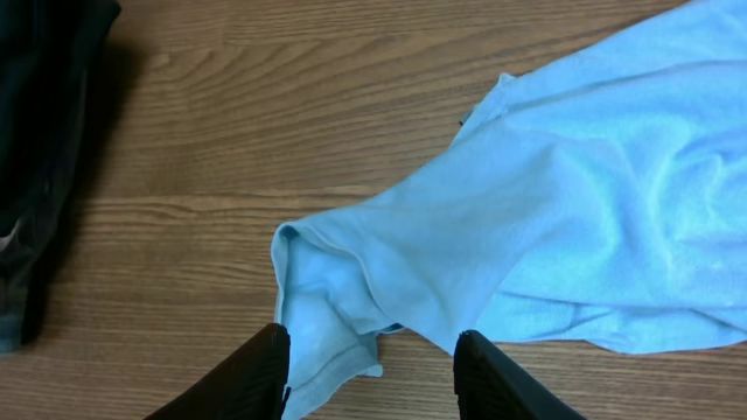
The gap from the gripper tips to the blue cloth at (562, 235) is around 153 millimetres.
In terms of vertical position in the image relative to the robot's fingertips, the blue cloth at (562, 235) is further up.
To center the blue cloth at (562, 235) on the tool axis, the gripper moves 103 millimetres to the right and 31 millimetres down.
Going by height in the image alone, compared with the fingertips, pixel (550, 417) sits lower.
